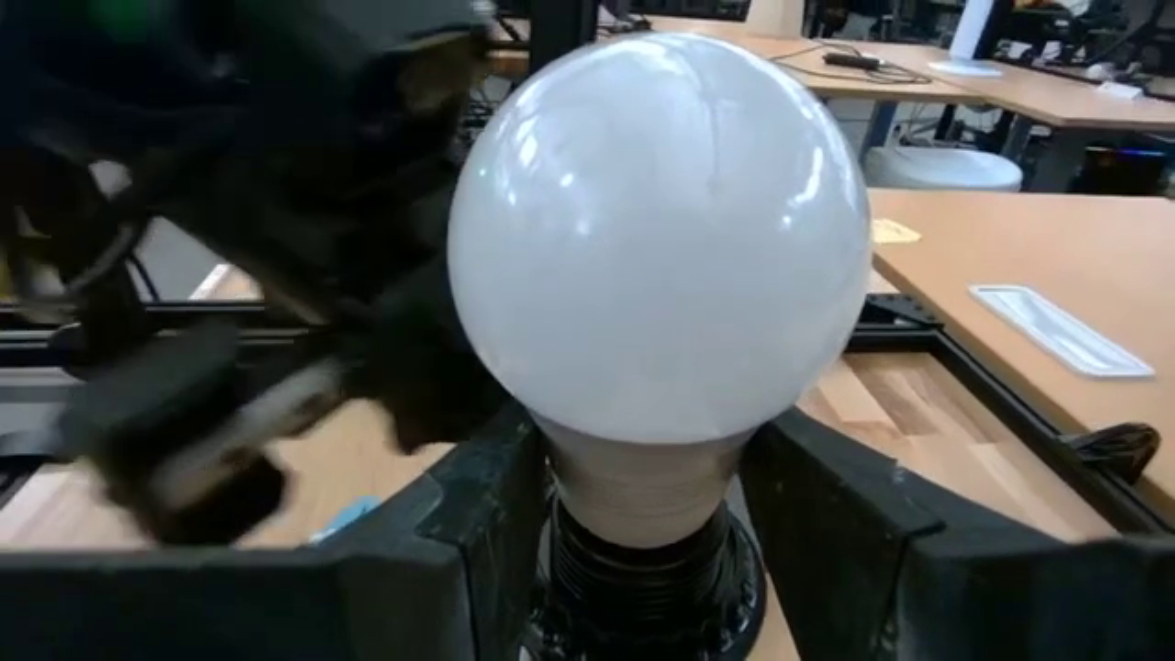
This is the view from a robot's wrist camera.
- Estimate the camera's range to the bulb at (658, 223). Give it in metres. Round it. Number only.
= 0.06
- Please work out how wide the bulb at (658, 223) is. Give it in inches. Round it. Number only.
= 2
